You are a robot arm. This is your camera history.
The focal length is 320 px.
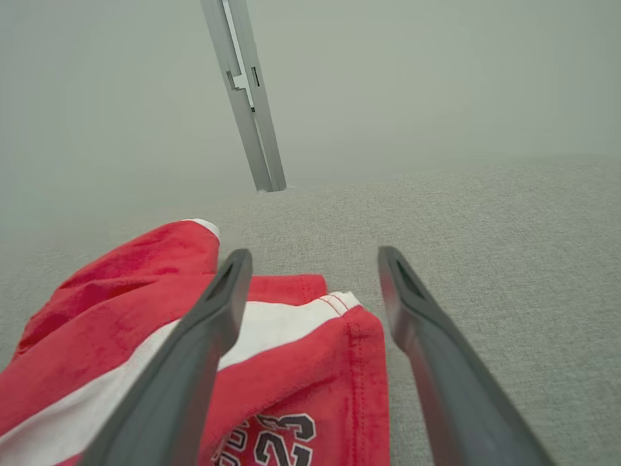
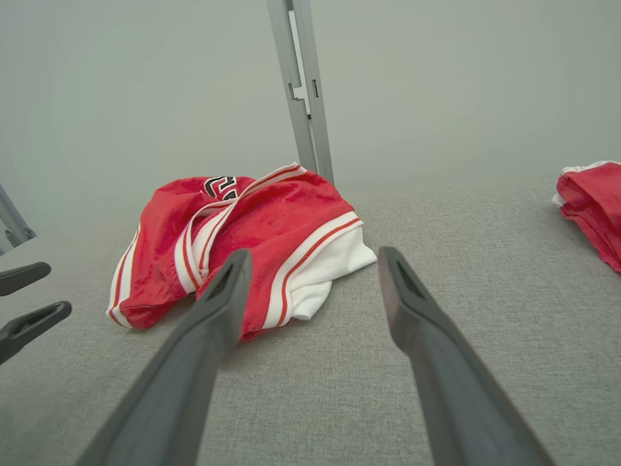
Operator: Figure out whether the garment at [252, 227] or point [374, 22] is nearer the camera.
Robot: garment at [252, 227]
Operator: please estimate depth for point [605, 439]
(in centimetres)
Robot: 16.2
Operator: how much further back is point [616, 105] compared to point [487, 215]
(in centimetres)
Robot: 24.7
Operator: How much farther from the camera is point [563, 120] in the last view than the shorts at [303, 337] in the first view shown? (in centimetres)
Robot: 46.1
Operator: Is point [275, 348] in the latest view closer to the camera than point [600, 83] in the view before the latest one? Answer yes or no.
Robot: yes
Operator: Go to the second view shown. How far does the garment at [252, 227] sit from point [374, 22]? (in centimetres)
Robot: 52.2
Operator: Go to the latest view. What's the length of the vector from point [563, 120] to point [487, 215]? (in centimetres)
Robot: 46.2
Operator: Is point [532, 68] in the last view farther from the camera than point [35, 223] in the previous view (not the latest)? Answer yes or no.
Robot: no
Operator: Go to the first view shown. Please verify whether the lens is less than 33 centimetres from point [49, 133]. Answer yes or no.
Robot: no
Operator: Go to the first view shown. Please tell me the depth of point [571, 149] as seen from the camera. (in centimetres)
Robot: 67.3
